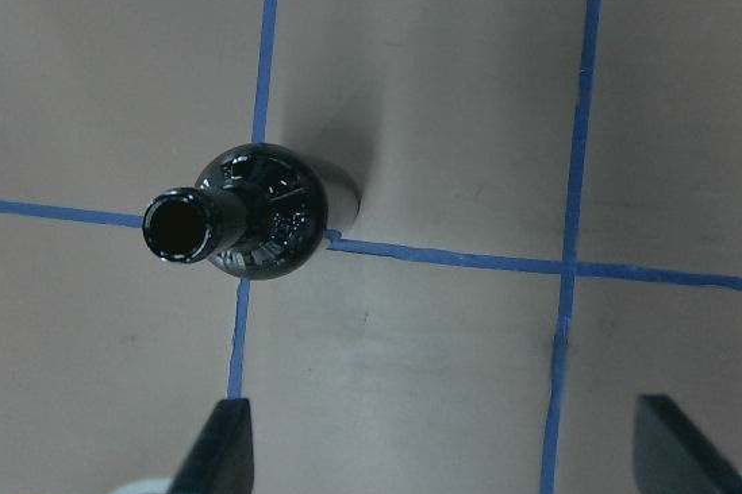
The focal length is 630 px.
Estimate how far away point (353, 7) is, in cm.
47.1
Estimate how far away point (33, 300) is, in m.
0.49
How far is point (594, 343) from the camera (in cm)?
46.2
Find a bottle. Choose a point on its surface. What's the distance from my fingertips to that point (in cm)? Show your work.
Where the fingertips would meet: pixel (438, 411), depth ≈ 16.0 cm
Bottle: pixel (256, 215), depth ≈ 28.1 cm
Ahead = object depth − fingertip depth = 28.1 − 16.0 = 12.1 cm
Right of the fingertips ≈ -7.3 cm
Down from the fingertips ≈ -4.4 cm
Distance = √(ahead² + right² + down²) = √(12.1² + (-7.3)² + (-4.4)²) = 14.8 cm
